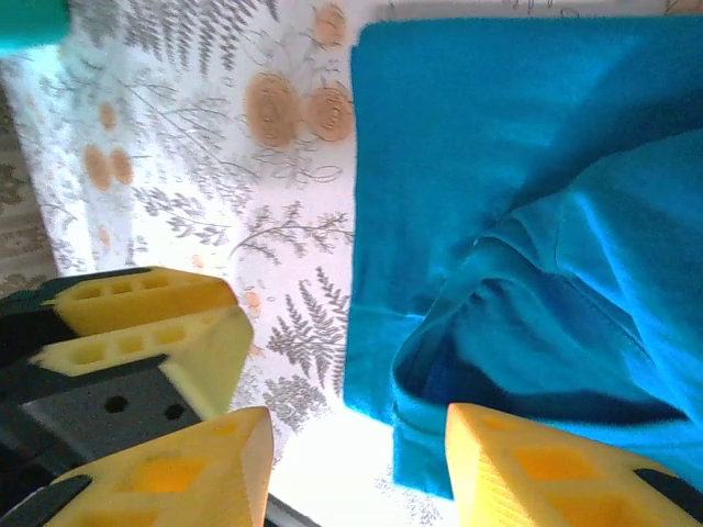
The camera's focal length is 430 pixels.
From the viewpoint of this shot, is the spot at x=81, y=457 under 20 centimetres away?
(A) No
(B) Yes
(B) Yes
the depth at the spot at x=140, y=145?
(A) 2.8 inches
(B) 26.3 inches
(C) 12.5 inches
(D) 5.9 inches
(C) 12.5 inches
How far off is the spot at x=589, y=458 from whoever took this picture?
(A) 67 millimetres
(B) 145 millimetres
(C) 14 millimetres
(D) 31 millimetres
(A) 67 millimetres
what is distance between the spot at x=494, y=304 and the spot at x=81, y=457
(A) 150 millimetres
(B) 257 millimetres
(A) 150 millimetres
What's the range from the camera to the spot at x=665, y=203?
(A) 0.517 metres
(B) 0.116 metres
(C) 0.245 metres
(B) 0.116 metres
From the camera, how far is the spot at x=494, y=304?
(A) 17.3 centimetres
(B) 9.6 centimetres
(A) 17.3 centimetres
